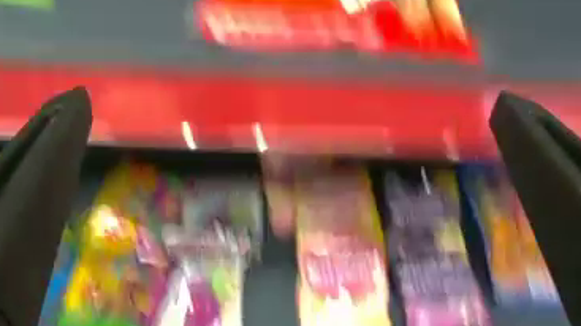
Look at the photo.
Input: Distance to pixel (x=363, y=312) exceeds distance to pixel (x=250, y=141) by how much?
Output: 13.5 inches
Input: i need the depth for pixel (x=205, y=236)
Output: 25.5 inches
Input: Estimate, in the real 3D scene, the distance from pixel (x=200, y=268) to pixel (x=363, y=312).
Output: 7.9 inches
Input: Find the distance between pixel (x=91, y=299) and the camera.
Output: 23.2 inches
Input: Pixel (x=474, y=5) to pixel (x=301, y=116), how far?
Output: 6.6 inches
